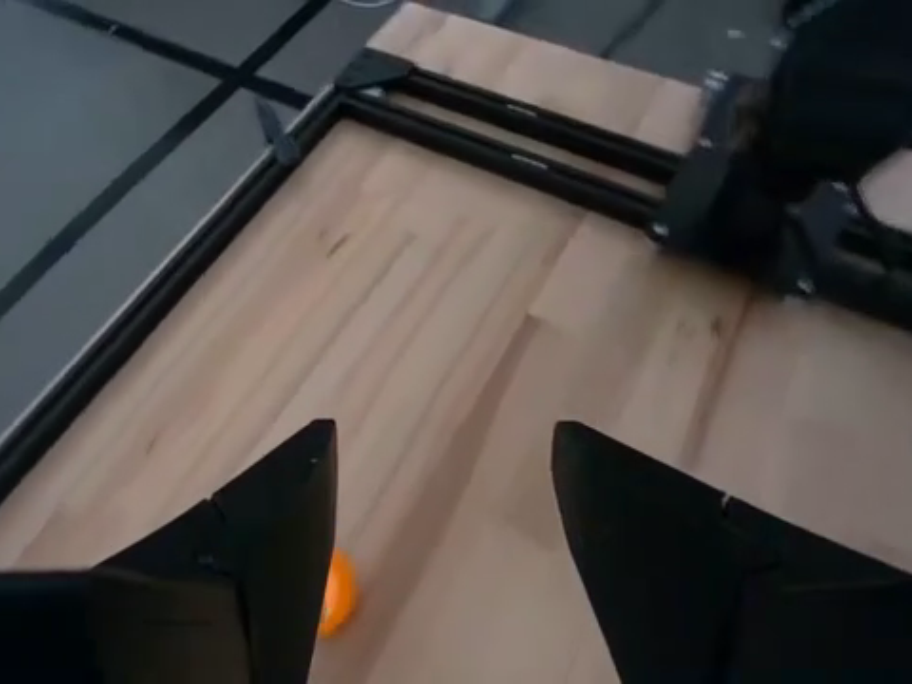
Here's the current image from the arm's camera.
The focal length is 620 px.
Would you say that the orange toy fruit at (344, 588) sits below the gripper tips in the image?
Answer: yes
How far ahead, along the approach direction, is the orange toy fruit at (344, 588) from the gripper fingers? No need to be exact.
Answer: 19 centimeters
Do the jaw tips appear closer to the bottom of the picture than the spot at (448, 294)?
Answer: yes
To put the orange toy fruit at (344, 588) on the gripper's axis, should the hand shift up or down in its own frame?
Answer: down
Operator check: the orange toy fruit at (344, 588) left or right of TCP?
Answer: left
